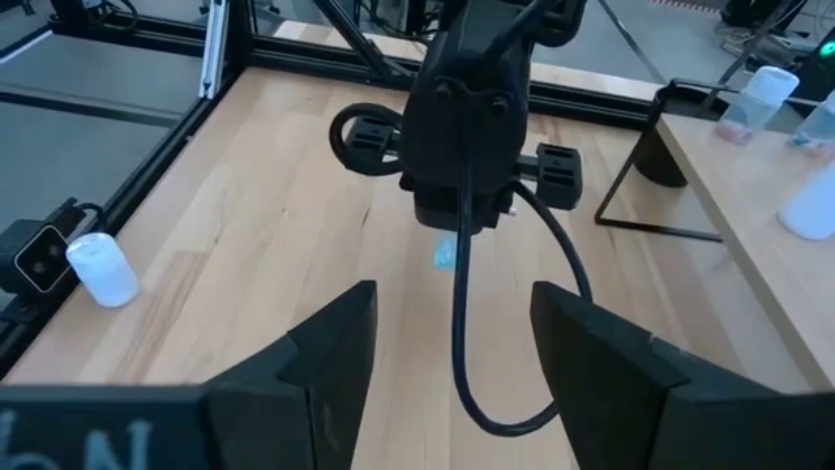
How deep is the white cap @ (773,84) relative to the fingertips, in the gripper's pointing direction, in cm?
Roughly 29.0 cm.
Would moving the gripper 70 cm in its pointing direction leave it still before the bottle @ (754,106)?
No.
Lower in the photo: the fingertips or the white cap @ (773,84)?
The fingertips.
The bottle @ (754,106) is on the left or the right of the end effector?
Right.
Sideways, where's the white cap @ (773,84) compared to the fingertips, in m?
Right by 0.298 m.
